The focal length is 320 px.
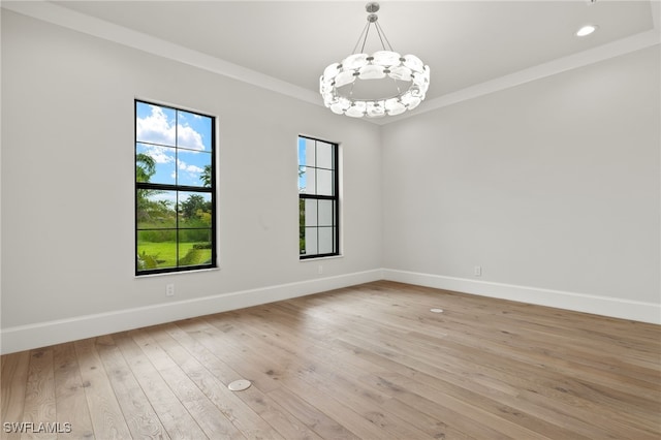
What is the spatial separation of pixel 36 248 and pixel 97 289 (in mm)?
563

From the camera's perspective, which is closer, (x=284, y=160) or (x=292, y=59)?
(x=292, y=59)

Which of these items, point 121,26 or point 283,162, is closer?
point 121,26

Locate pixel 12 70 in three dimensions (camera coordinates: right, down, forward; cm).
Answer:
(-251, -118, 253)

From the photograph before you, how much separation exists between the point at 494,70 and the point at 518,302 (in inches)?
113

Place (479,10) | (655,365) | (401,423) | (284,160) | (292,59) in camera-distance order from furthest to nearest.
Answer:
1. (284,160)
2. (292,59)
3. (479,10)
4. (655,365)
5. (401,423)

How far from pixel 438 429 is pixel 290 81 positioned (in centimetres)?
397

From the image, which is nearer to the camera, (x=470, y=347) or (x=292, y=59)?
(x=470, y=347)

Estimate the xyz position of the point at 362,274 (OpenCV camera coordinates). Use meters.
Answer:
(0.51, 0.88, 5.20)

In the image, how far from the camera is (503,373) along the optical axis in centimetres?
214

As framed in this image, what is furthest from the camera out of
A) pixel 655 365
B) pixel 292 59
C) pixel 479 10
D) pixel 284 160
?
pixel 284 160

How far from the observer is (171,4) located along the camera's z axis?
2.68 metres

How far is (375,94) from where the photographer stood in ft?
14.7

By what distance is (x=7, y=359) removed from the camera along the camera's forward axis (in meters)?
2.36

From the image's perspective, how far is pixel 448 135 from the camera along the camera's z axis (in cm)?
468

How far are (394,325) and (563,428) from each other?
5.39 feet

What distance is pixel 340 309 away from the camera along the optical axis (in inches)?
146

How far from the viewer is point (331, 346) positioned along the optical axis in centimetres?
263

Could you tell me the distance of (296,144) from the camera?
4.36 meters

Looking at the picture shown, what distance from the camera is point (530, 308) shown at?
3703mm

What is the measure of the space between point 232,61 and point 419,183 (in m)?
3.13

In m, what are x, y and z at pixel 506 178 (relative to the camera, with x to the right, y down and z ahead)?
(2.27, -0.54, 4.12)

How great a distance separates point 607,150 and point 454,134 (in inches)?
68.7
